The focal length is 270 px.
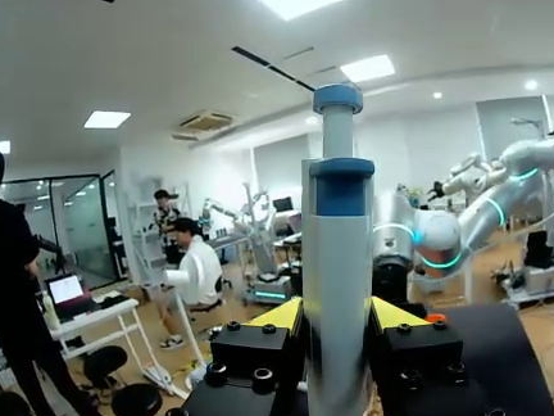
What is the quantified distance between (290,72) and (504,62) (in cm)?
297.1

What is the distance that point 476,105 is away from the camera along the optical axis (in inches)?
154.60

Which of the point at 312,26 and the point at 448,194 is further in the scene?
the point at 312,26

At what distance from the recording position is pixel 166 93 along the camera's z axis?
286.7 cm

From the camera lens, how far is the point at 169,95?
296.6 centimetres

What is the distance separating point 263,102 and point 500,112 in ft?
14.589

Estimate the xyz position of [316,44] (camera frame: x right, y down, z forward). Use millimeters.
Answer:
(313, -1599, 2307)

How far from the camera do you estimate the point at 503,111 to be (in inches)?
143.03

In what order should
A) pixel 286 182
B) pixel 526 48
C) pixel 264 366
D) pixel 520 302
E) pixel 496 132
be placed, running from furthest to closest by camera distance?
pixel 286 182 → pixel 496 132 → pixel 526 48 → pixel 520 302 → pixel 264 366

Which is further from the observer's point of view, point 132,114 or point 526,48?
point 132,114

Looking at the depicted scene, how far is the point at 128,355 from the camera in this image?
2148mm

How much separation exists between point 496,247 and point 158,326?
180.47 inches

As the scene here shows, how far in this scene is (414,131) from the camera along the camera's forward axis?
4.657 m

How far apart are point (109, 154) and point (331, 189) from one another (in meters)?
5.674

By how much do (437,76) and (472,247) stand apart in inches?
141.78

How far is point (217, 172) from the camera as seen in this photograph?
603.1cm

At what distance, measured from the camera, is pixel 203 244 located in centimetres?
240.0

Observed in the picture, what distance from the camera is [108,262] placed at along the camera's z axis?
195.61 inches

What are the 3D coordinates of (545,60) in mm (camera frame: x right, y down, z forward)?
(3605, -2108, 1940)

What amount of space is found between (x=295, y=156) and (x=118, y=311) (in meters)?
5.234

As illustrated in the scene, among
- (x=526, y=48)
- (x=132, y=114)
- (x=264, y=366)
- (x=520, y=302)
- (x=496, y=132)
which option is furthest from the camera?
(x=496, y=132)

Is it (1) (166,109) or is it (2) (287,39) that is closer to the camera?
(2) (287,39)

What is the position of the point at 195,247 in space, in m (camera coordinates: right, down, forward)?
(-0.711, 0.334, 2.270)
